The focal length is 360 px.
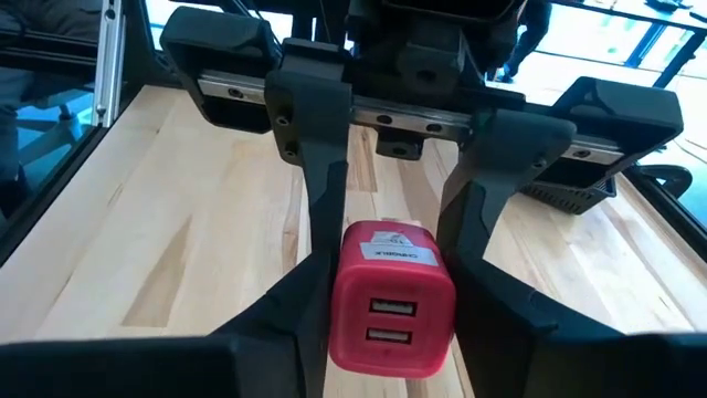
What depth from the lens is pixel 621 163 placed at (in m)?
0.145

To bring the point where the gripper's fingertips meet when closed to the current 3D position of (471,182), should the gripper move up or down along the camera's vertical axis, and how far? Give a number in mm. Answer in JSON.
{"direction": "up", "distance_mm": 24}

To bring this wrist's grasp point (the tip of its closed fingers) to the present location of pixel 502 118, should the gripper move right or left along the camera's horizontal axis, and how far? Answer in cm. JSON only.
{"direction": "right", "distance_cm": 3.7}

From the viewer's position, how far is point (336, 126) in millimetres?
124

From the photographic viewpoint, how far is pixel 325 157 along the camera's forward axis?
0.126 meters

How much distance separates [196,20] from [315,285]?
10.5cm

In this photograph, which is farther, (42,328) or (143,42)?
(143,42)

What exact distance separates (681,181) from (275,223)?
0.587 m

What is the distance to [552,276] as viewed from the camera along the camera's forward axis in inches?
14.88

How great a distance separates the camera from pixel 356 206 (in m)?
0.401

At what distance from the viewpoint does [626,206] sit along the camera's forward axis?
19.58 inches

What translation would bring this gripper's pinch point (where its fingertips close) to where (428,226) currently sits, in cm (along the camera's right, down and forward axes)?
(6.3, 1.1, 28.9)

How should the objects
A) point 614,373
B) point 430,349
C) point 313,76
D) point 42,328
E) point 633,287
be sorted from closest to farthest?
point 614,373 → point 430,349 → point 313,76 → point 42,328 → point 633,287

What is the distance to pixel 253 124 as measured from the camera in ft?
0.547

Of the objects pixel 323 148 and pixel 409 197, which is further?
pixel 409 197

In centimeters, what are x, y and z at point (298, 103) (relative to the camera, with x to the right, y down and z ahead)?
(-2.1, -3.2, 12.1)

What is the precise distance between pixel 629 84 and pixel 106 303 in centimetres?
34.9

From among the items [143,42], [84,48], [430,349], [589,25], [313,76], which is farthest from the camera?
[589,25]

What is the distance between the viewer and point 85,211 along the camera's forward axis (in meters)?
0.330

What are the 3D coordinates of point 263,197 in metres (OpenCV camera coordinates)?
(-0.105, -0.002, 0.385)

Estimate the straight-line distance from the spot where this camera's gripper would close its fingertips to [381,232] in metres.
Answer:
0.010

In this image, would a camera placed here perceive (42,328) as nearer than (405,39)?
No

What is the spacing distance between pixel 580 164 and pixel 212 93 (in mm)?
158

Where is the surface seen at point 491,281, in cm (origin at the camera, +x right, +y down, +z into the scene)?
(2.9, 1.8, 8.0)

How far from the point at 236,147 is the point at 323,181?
34.7cm

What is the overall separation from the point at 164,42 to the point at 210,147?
1.076ft

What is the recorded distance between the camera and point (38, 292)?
0.270 meters
